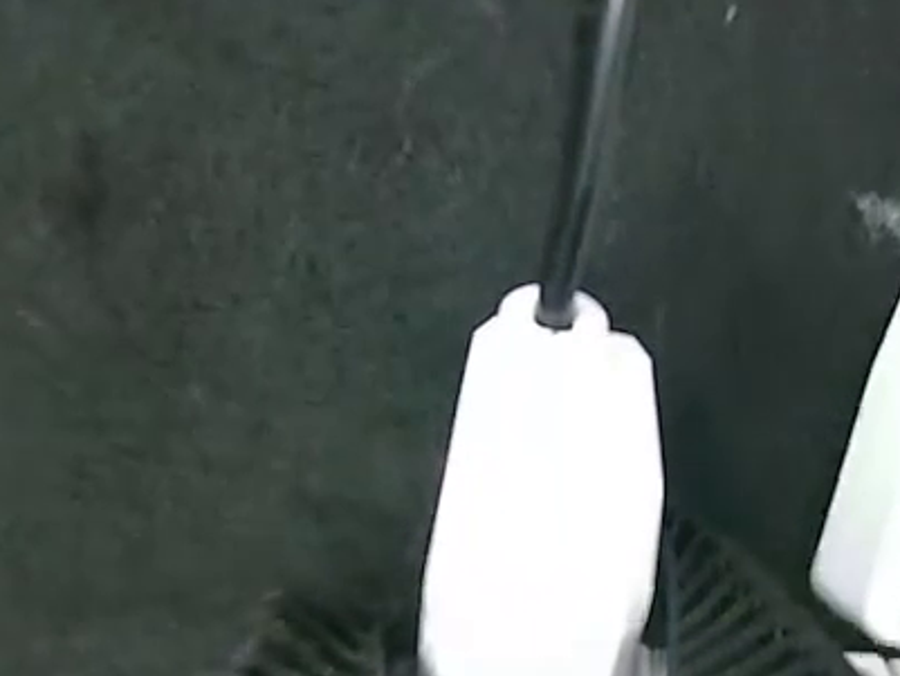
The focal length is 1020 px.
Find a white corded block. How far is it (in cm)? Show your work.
Pixel: (542, 569)
Edge pixels: (431, 541), (653, 573)
Span in the image = sqrt((653 - 431)**2 + (573 - 541)**2) = 224 px
True span ~ 2.4 cm
Distance = focal length * true span / span in the image = 1020 * 2.4 / 224 = 10.9 cm
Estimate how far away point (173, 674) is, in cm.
12.7
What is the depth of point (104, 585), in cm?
12.4
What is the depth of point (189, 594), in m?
0.126
